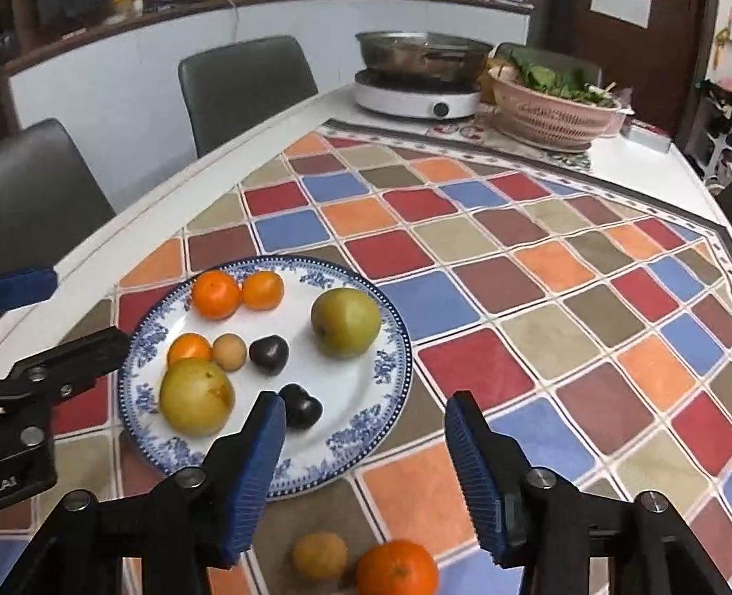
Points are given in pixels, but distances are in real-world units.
Q1. Find the distance between the spot at (247, 505) and the spot at (342, 398).
A1. The distance from the spot at (247, 505) to the spot at (342, 398) is 18.4 centimetres.

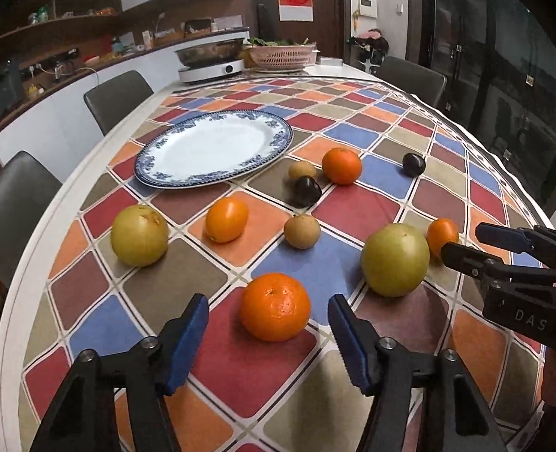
Q2. Find the distance between the spot at (164, 303) and the spot at (389, 88).
A2. The distance from the spot at (164, 303) to the spot at (389, 88) is 80.5 centimetres.

